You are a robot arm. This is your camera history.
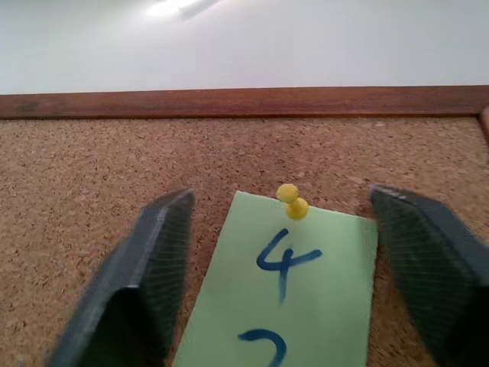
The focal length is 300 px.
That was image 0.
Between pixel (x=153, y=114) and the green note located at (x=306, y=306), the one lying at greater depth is pixel (x=153, y=114).
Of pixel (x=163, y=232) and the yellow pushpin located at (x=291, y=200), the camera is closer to pixel (x=163, y=232).
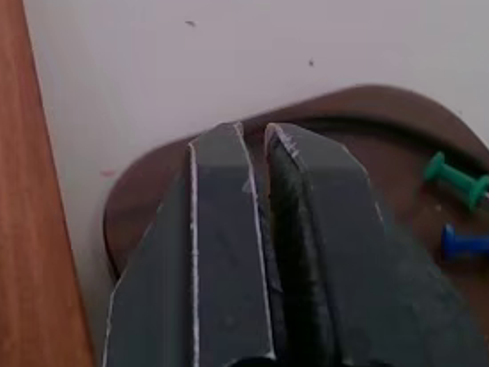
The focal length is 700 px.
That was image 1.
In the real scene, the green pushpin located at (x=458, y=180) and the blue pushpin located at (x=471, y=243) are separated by 16 mm, point to point.
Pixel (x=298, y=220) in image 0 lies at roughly 106 mm from the camera.
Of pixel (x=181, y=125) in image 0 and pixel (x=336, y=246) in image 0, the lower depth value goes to pixel (x=336, y=246) in image 0.
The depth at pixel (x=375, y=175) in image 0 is 114 mm.
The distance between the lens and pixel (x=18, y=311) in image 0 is 99 mm.
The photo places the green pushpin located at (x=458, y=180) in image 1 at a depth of 171 mm.
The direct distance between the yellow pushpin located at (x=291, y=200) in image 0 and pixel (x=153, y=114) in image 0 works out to 84 mm.
